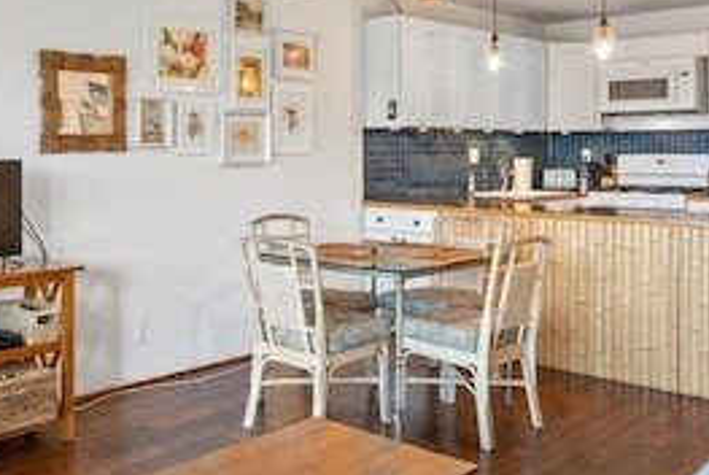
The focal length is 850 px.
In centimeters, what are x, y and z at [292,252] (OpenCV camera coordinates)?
(-28, 6, 367)

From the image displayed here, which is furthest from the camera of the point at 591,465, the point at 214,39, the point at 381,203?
the point at 381,203

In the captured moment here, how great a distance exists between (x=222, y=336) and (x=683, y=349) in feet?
8.22

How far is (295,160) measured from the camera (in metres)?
5.31

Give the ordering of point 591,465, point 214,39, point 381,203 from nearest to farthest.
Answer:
point 591,465, point 214,39, point 381,203

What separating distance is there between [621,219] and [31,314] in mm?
3154

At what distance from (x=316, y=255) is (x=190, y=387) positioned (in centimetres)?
127

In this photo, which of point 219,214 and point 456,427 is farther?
point 219,214

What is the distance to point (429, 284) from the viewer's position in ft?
15.7

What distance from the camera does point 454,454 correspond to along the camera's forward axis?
369 cm

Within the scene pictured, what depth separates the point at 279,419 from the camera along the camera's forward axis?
4123 millimetres

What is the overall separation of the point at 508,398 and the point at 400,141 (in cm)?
231

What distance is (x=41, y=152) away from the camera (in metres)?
4.00

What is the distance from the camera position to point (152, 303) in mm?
4558

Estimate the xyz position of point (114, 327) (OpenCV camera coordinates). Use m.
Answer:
(-1.26, 0.47, 4.39)

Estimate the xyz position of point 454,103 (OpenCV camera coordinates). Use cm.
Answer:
(70, -97, 615)

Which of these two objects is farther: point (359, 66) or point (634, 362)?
point (359, 66)

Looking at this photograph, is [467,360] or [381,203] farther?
[381,203]

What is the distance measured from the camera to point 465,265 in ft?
13.2

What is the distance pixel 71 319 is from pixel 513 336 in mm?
2014

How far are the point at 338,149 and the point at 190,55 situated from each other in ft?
4.43

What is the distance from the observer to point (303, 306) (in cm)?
386

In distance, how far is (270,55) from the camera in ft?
16.6
